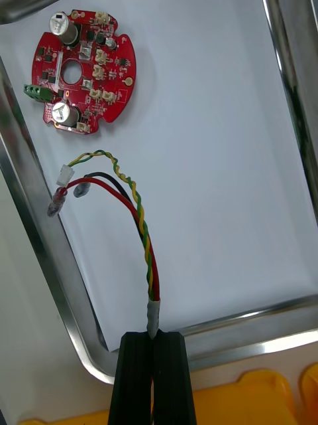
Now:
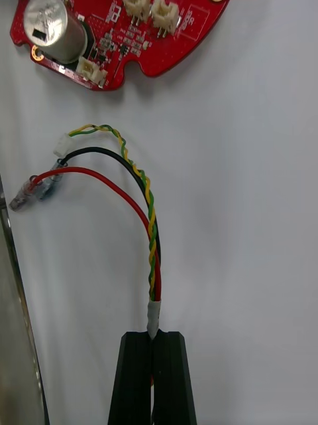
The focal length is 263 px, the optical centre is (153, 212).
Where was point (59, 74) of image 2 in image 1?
[69, 131]
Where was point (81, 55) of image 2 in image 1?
[77, 121]
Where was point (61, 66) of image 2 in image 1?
[69, 127]
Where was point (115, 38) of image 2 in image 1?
[90, 109]
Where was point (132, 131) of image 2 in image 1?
[108, 149]
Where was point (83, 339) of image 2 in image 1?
[108, 269]
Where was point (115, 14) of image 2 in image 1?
[88, 100]
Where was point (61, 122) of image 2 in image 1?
[74, 153]
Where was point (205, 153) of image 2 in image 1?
[146, 150]
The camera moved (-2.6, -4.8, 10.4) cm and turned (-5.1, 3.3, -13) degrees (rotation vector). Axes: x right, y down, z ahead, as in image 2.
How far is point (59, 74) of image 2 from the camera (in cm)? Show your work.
Same point in image 1: (69, 131)
Lens distortion: small
Without the rotation = (69, 131) rotated by (5.1, -3.3, 13) degrees = (73, 83)
Parallax in x = 73 − 59 = 14 px
Pixels from centre = 73 − 153 = -80 px
Depth = (focal length × move right − pixels from centre × move ahead) ÷ parallax = (263 × (-2.6) − (-80) × 10.4) ÷ 14 = (-683.8 − (-832)) ÷ 14 = 148.2 ÷ 14 = 10.6 cm
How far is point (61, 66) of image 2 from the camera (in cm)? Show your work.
Same point in image 1: (69, 127)
Lens distortion: small
Without the rotation = (69, 127) rotated by (5.1, -3.3, 13) degrees = (74, 79)
Parallax in x = 74 − 61 = 13 px
Pixels from centre = 74 − 153 = -79 px
Depth = (focal length × move right − pixels from centre × move ahead) ÷ parallax = (263 × (-2.6) − (-79) × 10.4) ÷ 13 = (-683.8 − (-821.6)) ÷ 13 = 137.8 ÷ 13 = 10.6 cm
